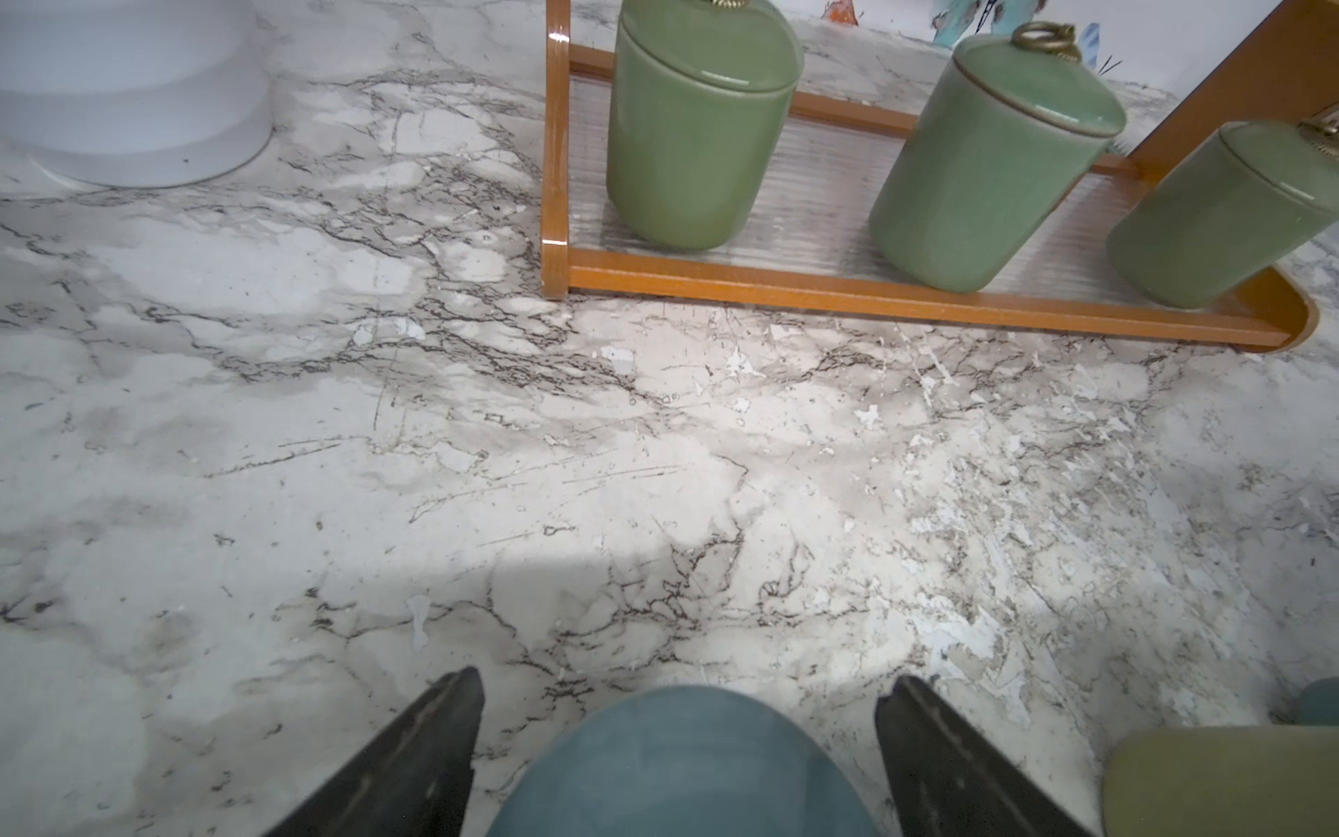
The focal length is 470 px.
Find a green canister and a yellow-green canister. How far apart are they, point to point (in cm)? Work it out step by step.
Green canister: at (708, 62), depth ≈ 16.5 cm
Yellow-green canister: at (1183, 263), depth ≈ 27.4 cm
Gap across the image ≈ 28.7 cm
Depth gap = 27.4 - 16.5 = 10.9 cm
Total distance = √(gap across the image² + depth gap²) = √(28.7² + 10.9²) = 30.7 cm
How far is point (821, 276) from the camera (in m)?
0.239
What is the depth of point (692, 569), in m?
0.177
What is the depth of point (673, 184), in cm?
19.7
